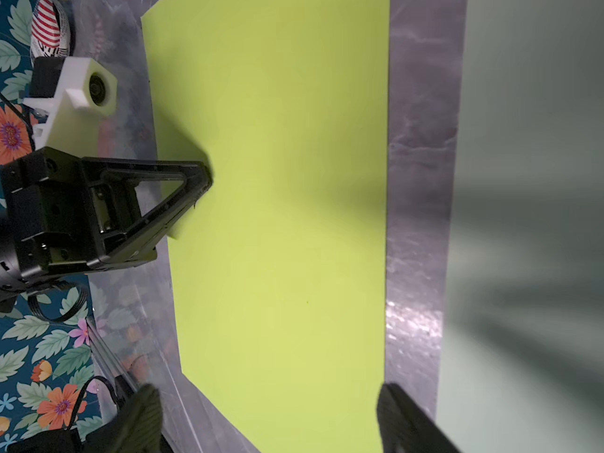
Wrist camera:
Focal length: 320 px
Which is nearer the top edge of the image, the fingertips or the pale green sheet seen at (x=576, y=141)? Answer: The pale green sheet seen at (x=576, y=141).
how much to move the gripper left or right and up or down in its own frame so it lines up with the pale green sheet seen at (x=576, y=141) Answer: 7.9 cm right, 6.9 cm up.
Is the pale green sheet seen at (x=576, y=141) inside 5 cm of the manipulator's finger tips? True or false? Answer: False.
